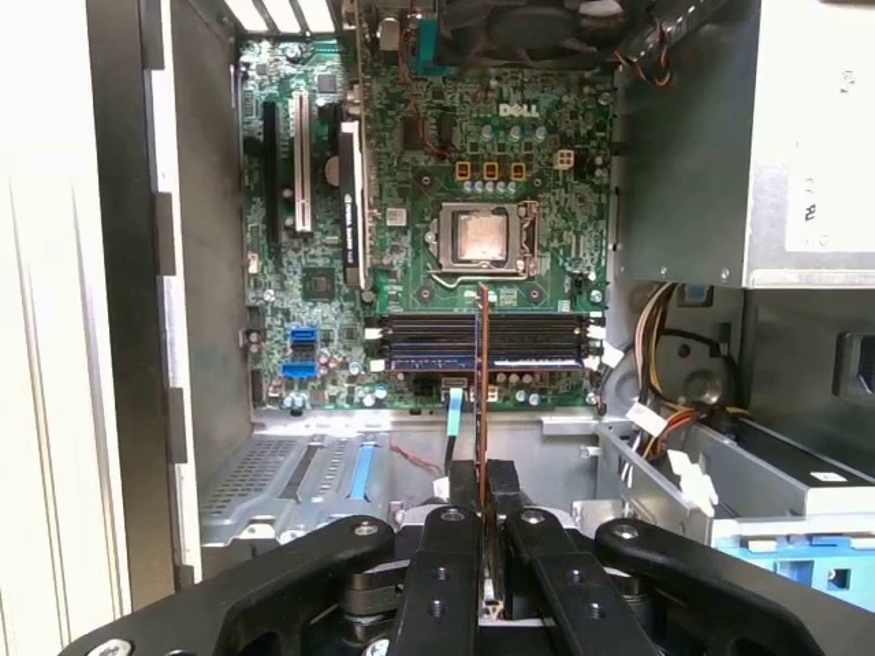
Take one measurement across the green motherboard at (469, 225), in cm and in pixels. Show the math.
Physical span ≈ 24.3 cm
Edge pixels: (245, 225), (606, 225)
Span in the image = 606 - 245 = 361 px
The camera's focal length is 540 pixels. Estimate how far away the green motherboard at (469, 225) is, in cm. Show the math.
Depth = focal length × physical span / span in the image = 540 × 24.3 / 361 = 36.3 cm
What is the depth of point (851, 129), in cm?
22.7
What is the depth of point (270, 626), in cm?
9.2
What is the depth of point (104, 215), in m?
0.204
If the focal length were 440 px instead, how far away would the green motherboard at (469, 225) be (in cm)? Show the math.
Depth = focal length × physical span / span in the image = 440 × 24.3 / 361 = 29.6 cm
